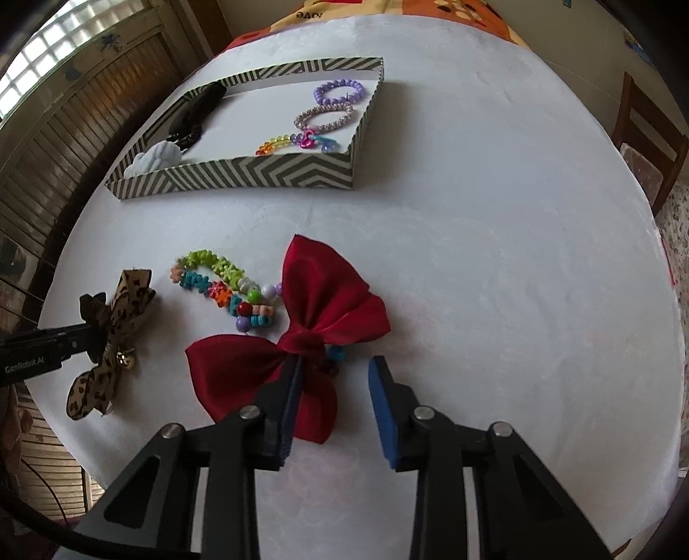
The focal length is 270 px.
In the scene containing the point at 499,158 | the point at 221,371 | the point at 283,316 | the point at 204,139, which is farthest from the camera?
the point at 204,139

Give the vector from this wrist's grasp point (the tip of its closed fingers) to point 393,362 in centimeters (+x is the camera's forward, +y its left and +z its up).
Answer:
(1.1, -3.3, -0.1)

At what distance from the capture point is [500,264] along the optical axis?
0.149 metres

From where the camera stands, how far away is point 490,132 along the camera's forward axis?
19.6 cm

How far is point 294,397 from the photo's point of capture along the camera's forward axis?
9.3 cm

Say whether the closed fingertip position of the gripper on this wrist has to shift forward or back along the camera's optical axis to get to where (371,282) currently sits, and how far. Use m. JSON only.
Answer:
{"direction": "forward", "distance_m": 0.030}

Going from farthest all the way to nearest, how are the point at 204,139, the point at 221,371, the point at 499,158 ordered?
the point at 204,139
the point at 499,158
the point at 221,371

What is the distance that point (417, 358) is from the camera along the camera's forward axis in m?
0.139

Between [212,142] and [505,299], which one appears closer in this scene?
[505,299]

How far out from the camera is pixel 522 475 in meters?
0.048

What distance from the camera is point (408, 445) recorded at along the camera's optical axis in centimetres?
6.8

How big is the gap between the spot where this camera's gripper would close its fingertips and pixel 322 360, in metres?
0.007

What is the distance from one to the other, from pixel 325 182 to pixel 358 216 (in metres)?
0.037

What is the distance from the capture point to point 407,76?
254mm

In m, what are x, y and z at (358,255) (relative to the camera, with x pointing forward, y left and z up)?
(0.167, -0.017, 0.025)

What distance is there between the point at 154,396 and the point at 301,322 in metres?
0.134

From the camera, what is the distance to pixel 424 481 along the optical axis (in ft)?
0.168

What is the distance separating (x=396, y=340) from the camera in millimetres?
144

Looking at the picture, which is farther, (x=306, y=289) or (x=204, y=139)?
(x=204, y=139)

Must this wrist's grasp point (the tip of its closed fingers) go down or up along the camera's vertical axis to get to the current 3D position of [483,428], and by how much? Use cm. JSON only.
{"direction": "down", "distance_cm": 3.9}

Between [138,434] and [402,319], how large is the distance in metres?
0.214

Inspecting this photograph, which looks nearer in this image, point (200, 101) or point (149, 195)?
point (149, 195)

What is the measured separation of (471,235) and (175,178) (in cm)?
26.0

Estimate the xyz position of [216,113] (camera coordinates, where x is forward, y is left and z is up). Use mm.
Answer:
(288, 166, 260)

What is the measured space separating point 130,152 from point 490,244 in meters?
0.438

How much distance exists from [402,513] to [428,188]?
0.715ft

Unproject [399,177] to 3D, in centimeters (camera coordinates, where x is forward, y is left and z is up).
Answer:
(18.6, -5.2, 9.1)
